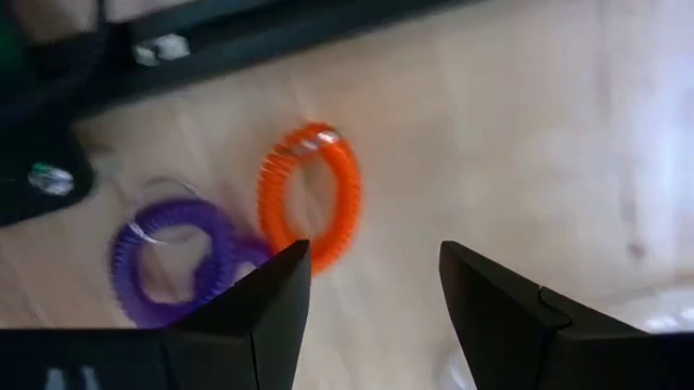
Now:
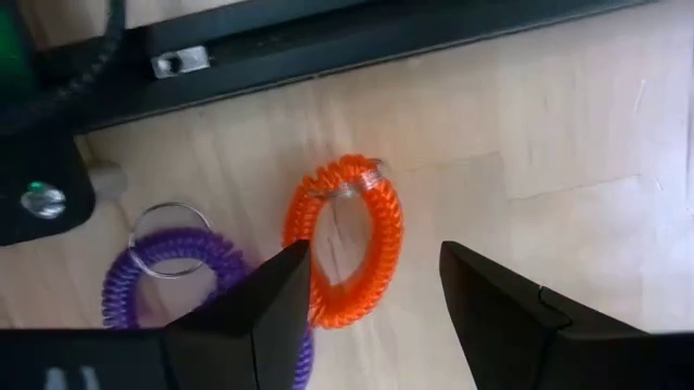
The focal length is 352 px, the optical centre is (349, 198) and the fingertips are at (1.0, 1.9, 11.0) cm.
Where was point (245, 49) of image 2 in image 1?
[219, 35]
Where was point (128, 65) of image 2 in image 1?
[116, 56]
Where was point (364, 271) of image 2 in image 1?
[333, 223]
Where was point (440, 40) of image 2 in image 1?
[384, 16]
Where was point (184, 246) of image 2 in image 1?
[180, 215]
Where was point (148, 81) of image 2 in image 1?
[137, 70]
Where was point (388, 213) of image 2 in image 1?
[351, 175]
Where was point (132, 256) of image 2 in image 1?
[132, 227]
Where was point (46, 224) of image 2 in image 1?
[55, 200]
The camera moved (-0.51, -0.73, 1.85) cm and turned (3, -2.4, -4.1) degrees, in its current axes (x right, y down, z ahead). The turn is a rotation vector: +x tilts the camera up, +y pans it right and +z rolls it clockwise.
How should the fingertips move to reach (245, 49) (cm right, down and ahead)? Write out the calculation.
Same point in image 1: (219, 35)
Lens distortion: small
With the camera's turn undone = (219, 35) rotated by (-3, 2.4, 4.1) degrees = (249, 51)
Disparity in x = 249 − 245 = 4 px, too small to triangulate
Depth ≈ 9.3 cm
Right of the camera = (x − centre x) × depth / focal length = (245 − 349) × 9.3 / 352 = -2.7 cm
Down from the camera = (y − centre y) × depth / focal length = (49 − 198) × 9.3 / 352 = -3.9 cm
Offset = (right, down, depth) − fingertips = (-2.7, -3.9, 9.3) − (1.0, 1.9, 11.0) = (-3.7, -5.8, -1.7) cm
Is that point where the fingertips would close? no
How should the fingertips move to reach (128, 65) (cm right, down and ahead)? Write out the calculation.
Same point in image 1: (116, 56)
Lens distortion: small
With the camera's turn undone = (116, 56) rotated by (-3, 2.4, 4.1) degrees = (151, 65)
Disparity in x = 151 − 128 = 23 px
Pixels from centre = 151 − 349 = -198 px
Depth = (focal length × move right − pixels from centre × move ahead) / disparity = (352 × (-0.51) − (-198) × 1.85) / 23 = (-179.52 − (-366.3)) / 23 = 186.78 / 23 = 8.1 cm
Right of the camera = (x − centre x) × depth / focal length = (128 − 349) × 8.1 / 352 = -5.1 cm
Down from the camera = (y − centre y) × depth / focal length = (65 − 198) × 8.1 / 352 = -3.1 cm
Offset = (right, down, depth) − fingertips = (-5.1, -3.1, 8.1) − (1.0, 1.9, 11.0) = (-6.1, -5.0, -2.9) cm
Is that point where the fingertips would close? no
